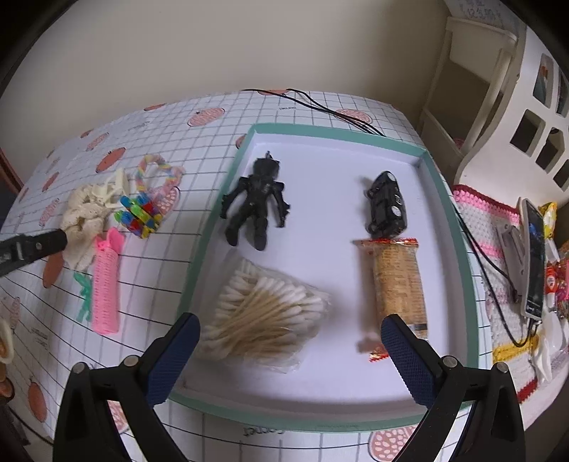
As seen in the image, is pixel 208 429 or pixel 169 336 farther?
pixel 208 429

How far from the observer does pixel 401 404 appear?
4.75 inches

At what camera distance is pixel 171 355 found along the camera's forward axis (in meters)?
0.071

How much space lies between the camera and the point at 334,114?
31.1 cm

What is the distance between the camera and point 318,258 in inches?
7.06

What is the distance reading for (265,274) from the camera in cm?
15.2

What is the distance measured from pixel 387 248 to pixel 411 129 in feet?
1.003

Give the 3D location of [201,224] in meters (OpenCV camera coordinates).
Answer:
(-0.085, -0.026, 0.199)

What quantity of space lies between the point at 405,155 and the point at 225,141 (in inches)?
9.55

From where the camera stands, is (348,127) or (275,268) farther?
(348,127)

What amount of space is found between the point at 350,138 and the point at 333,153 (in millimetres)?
29

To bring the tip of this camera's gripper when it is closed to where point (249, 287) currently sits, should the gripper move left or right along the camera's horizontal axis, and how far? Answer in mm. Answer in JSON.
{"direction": "left", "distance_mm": 28}

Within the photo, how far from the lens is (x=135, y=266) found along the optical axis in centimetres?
17.6

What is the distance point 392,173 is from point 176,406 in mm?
322

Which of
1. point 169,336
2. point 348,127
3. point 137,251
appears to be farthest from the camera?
point 348,127

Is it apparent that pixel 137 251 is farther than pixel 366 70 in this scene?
No

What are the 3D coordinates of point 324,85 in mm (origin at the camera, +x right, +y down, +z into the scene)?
(79, -367, 378)

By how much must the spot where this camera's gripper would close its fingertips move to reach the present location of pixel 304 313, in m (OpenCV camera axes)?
(0.009, 0.003, 0.004)

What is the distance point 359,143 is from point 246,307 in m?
0.228

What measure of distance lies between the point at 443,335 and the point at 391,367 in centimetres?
6.0

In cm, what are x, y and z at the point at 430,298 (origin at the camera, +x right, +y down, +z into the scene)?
(12.7, 4.2, 16.3)

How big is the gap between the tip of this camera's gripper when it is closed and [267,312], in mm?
15

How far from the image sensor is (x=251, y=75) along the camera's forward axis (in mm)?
362

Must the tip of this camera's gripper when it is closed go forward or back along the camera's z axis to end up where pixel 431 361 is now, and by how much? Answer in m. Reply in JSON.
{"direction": "back", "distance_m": 0.069}

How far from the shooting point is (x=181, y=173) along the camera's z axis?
8.78 inches

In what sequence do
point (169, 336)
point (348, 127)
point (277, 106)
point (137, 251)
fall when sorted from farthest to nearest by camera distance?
1. point (277, 106)
2. point (348, 127)
3. point (137, 251)
4. point (169, 336)

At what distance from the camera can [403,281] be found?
0.472 feet
